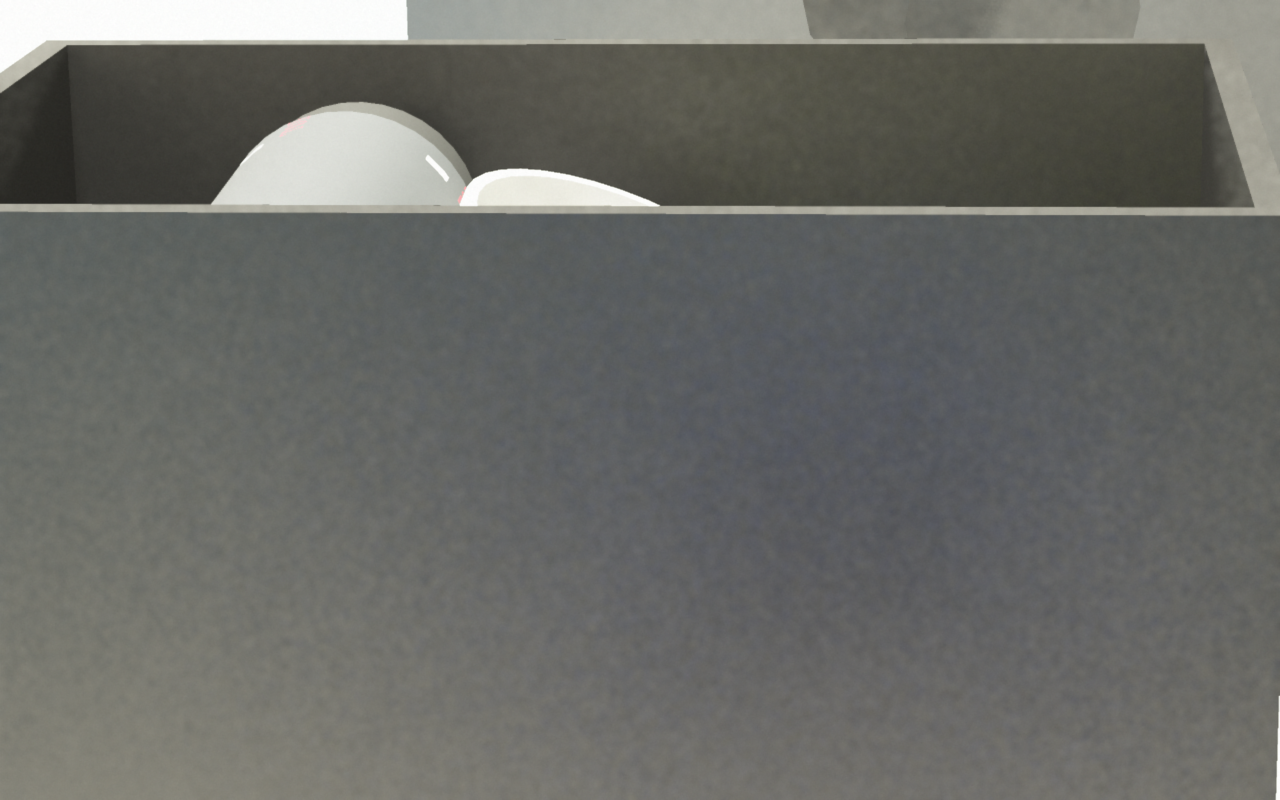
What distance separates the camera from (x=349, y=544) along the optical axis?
754 mm

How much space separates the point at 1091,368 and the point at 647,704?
0.379 feet

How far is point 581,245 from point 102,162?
24.2 cm

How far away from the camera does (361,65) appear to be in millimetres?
924

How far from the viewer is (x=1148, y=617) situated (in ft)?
2.433

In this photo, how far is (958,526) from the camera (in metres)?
0.740

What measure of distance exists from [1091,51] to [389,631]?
258mm

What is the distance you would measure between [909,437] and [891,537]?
21 millimetres

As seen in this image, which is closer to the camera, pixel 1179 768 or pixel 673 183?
pixel 1179 768

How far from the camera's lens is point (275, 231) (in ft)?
2.418

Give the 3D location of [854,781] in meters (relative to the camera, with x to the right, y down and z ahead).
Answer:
(0.044, 0.079, 0.757)

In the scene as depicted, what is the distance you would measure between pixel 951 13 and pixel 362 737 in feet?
1.567

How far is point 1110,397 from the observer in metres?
0.730

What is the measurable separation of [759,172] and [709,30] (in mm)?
601

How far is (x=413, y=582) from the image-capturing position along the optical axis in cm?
75.4

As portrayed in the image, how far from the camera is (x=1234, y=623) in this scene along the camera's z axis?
740mm

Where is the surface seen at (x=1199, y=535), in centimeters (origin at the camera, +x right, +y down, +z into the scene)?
(11.2, 2.7, 73.6)

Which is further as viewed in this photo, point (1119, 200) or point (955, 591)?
point (1119, 200)

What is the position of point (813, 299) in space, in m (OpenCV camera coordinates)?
(0.035, -0.020, 0.730)

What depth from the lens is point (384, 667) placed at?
2.494 feet
